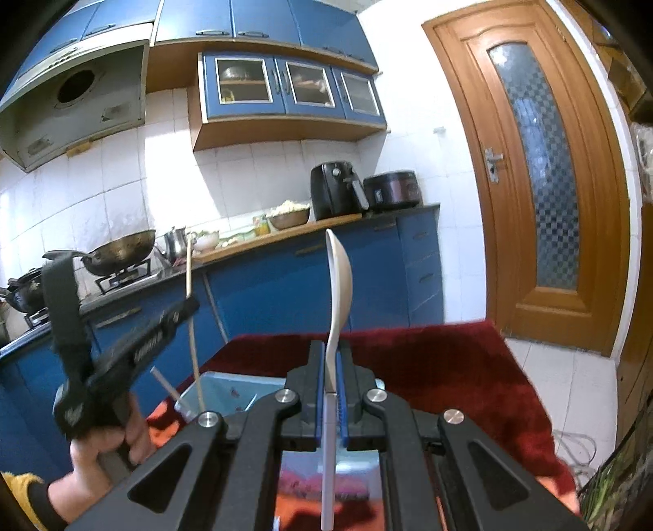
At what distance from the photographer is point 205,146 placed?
97.0 cm

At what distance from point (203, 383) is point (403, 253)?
3.525 ft

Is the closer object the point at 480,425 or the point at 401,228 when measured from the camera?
the point at 480,425

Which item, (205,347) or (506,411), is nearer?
(506,411)

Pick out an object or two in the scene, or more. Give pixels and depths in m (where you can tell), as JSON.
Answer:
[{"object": "dark red floral cloth", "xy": [428, 368], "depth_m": 0.324}, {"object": "caddy", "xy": [229, 387], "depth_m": 0.236}, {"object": "chopstick", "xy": [191, 327]}, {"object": "white spoon", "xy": [338, 281], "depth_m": 0.110}]

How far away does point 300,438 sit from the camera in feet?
0.217

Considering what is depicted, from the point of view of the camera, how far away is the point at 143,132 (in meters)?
0.793

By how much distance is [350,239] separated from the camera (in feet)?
3.091

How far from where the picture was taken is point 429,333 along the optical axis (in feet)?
1.362

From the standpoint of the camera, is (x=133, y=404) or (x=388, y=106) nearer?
(x=133, y=404)

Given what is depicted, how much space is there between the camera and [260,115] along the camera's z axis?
0.859 m

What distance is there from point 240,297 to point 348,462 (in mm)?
626

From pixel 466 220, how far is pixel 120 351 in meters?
1.453

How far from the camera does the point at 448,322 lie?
4.866 feet

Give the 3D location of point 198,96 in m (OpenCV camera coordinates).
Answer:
(-0.530, -0.773, 0.714)

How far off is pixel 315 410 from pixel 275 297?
71.9cm

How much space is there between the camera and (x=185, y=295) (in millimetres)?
608

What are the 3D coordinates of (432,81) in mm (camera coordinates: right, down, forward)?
(588, -1133, 972)
